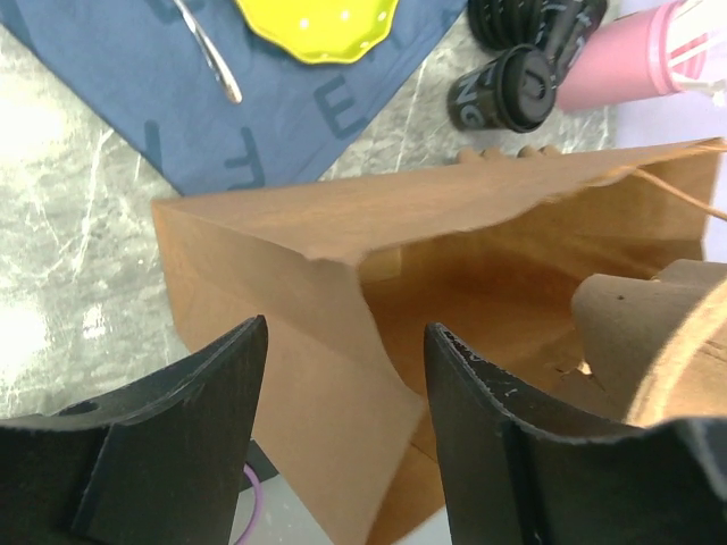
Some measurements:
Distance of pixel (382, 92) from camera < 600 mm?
yep
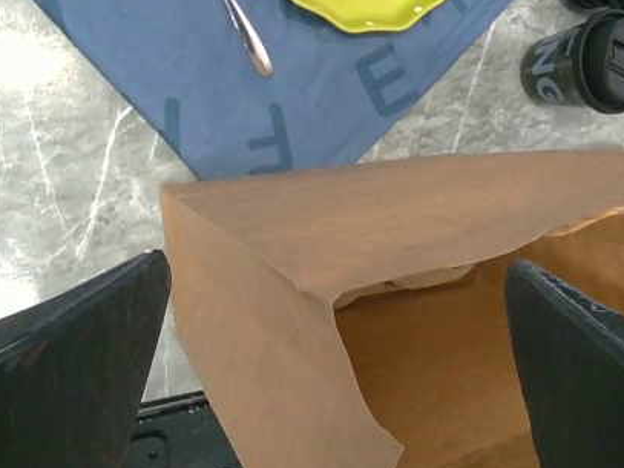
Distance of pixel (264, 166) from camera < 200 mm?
nope
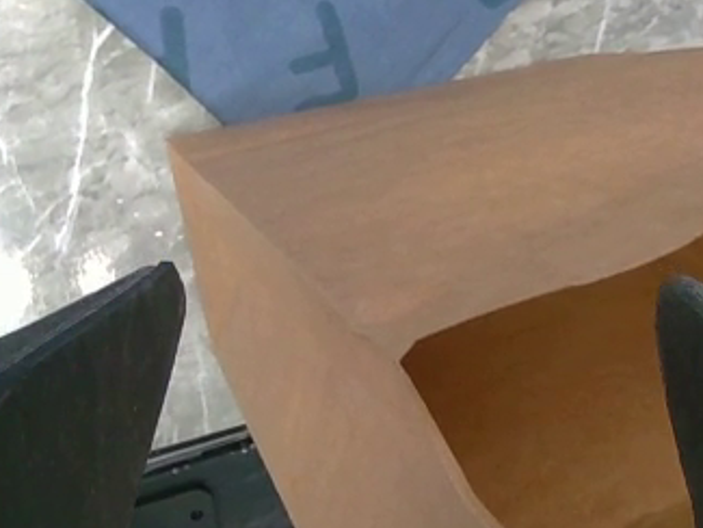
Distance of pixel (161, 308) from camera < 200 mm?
yep
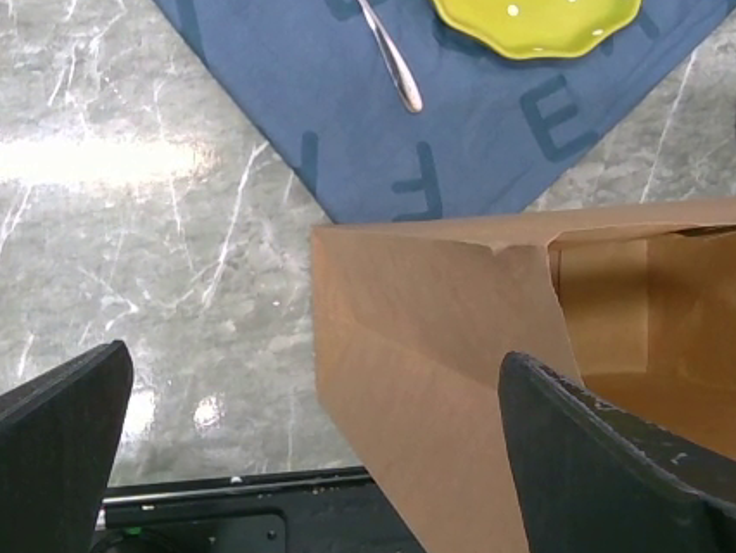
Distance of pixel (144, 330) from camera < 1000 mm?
yep
